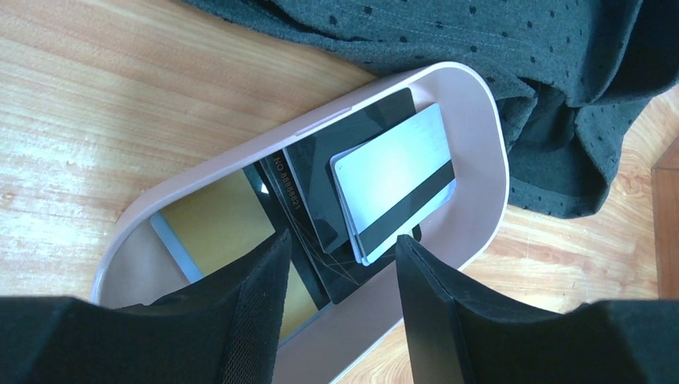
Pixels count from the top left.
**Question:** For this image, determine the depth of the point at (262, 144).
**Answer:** The depth is 12.4 centimeters.

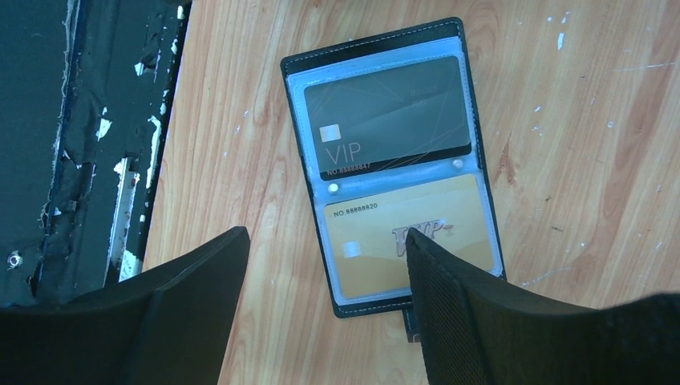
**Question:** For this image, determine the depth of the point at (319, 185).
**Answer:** The depth is 19.9 centimeters.

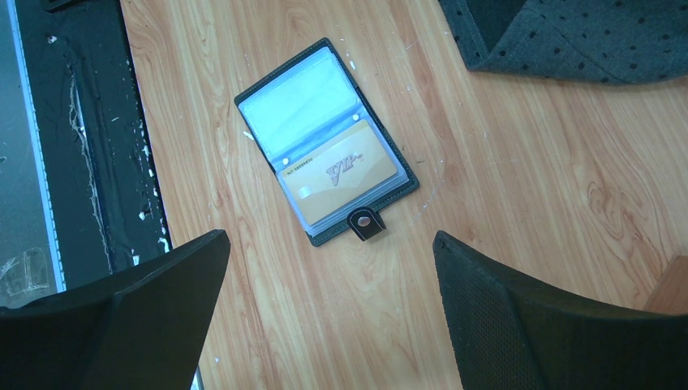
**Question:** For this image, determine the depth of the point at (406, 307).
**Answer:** The depth is 28.3 centimeters.

